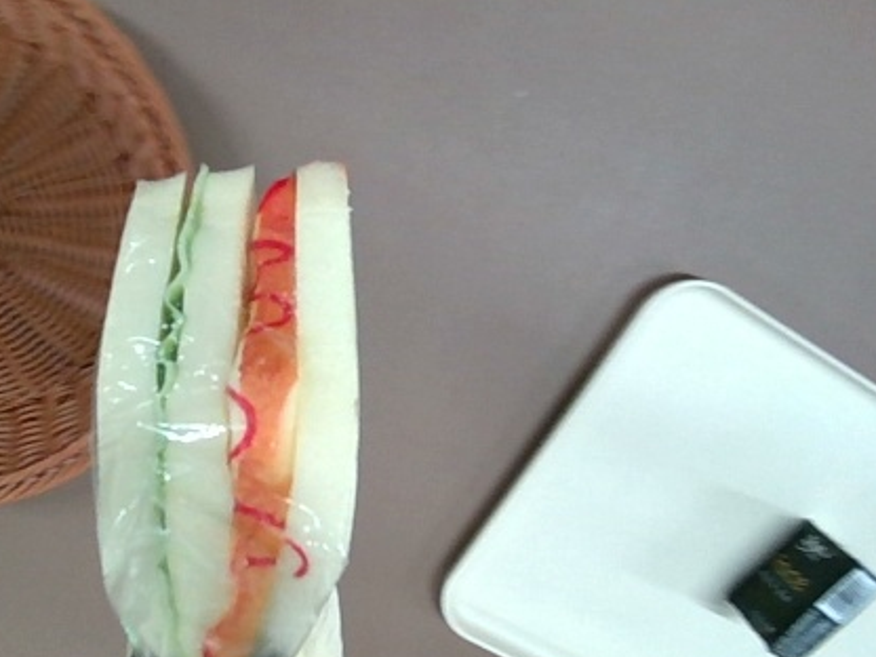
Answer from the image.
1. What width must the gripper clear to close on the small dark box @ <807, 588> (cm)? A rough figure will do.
7
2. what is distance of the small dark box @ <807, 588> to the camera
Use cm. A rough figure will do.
48
